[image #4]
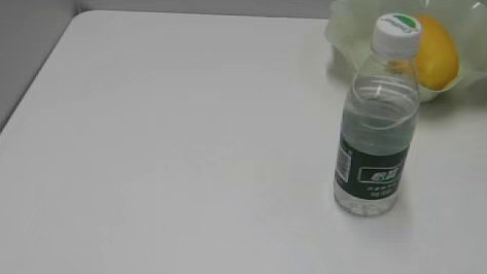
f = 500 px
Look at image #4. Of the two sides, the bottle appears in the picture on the right.
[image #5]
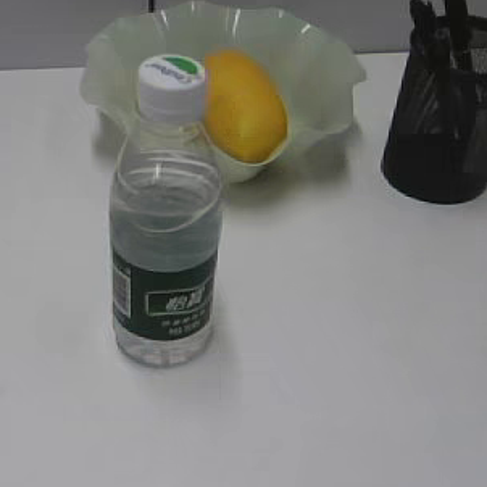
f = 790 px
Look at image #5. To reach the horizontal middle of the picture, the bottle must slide right.
